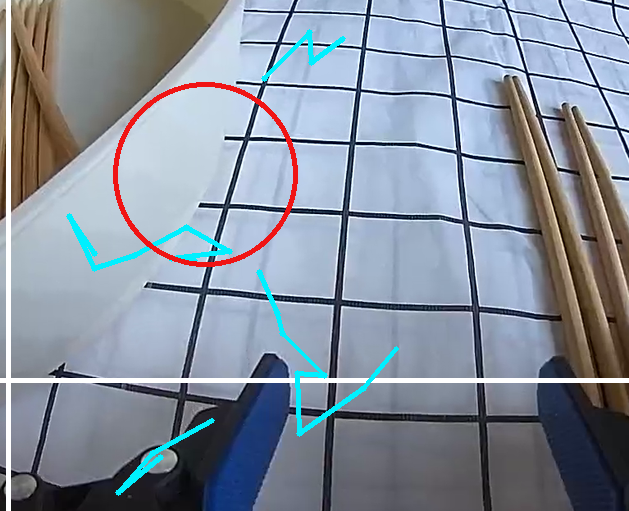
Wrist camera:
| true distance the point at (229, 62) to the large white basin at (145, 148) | 5.4 centimeters |
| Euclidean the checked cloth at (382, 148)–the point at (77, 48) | 16.7 centimeters |
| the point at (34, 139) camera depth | 18.0 centimeters |
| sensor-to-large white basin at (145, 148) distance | 11.8 centimeters |
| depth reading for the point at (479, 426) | 14.5 centimeters |
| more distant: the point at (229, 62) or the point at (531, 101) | the point at (531, 101) |
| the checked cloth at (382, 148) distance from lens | 21.4 centimeters |
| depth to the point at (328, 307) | 17.1 centimeters |
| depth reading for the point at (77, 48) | 22.5 centimeters |
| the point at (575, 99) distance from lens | 24.2 centimeters |
